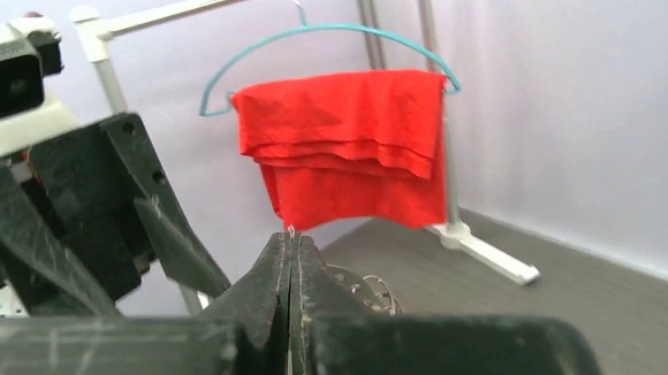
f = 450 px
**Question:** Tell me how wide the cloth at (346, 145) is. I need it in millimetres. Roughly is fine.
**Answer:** 310 mm

